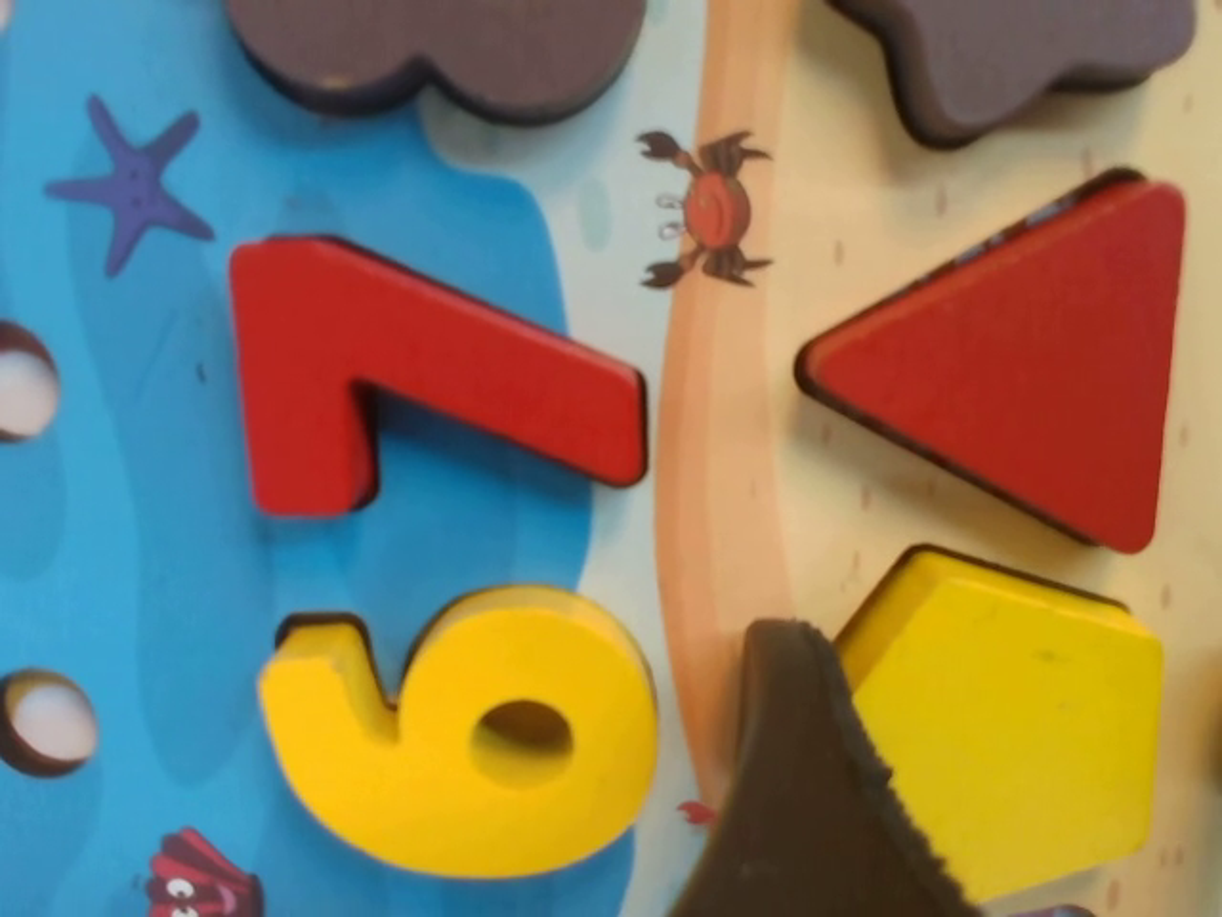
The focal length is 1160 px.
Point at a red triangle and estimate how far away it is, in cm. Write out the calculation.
Location: (1020, 365)
Opposite edges: (823, 334), (1168, 370)
Span in the image = √((1168 − 823)² + (370 − 334)²) = 347 px
True span ≈ 3.2 cm
Depth = focal length × true span ÷ span in the image = 1160 × 3.2 ÷ 347 = 10.7 cm
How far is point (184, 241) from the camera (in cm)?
11.2
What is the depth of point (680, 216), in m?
0.11
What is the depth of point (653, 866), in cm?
12.5
